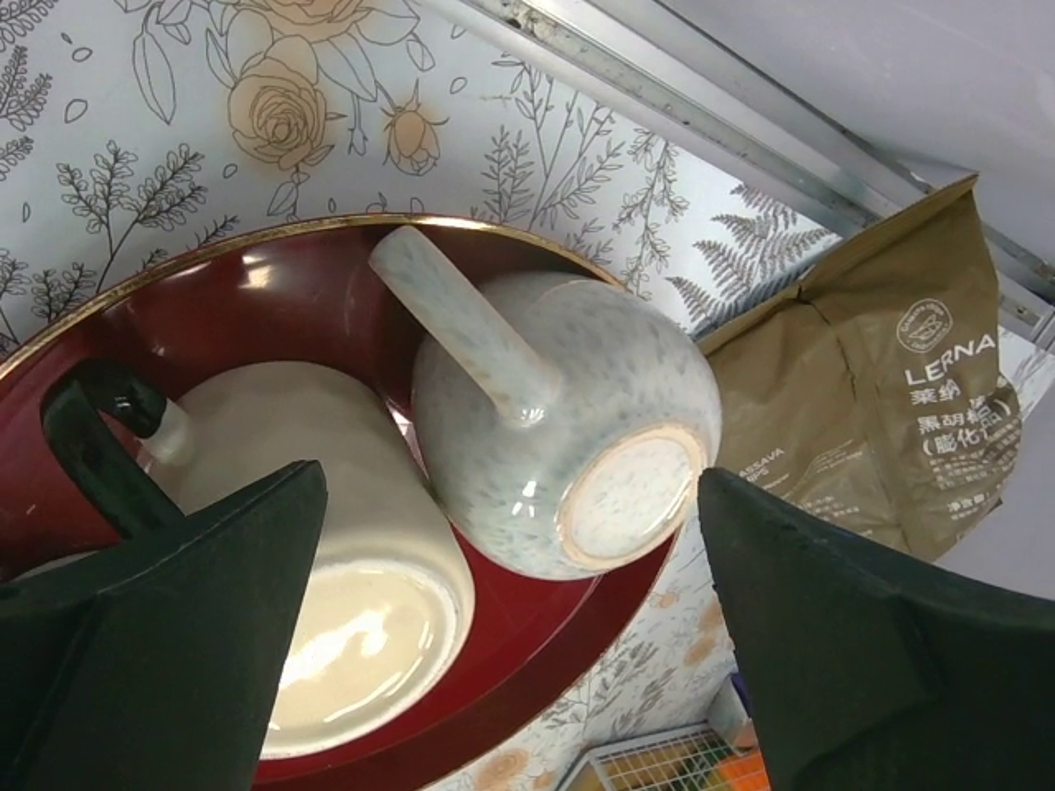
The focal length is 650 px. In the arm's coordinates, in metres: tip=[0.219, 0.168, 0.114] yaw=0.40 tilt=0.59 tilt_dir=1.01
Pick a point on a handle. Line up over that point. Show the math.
Handle: pixel (518, 379)
Going straight down, the gripper lands at: (439, 399)
Gap right in the picture ≈ 0.013 m
Gap up in the picture ≈ 0.014 m
Picture right, in the arm's axes = (cos(yaw), sin(yaw)) = (cos(0.40), sin(0.40)) = (0.921, 0.389)
Picture up, in the arm's axes = (-sin(yaw), cos(yaw)) = (-0.389, 0.921)
Move = gap right · picture right + gap up · picture up = 0.013 · (0.921, 0.389) + 0.014 · (-0.389, 0.921) = (0.007, 0.018) m
Target = tip + move = (0.219, 0.168) + (0.007, 0.018) = (0.226, 0.186) m
Length of the move = √(0.007² + 0.018²) = 0.019 m
Lined up to begin with (within 0.02 m)? 0.019 < 0.02, so yes
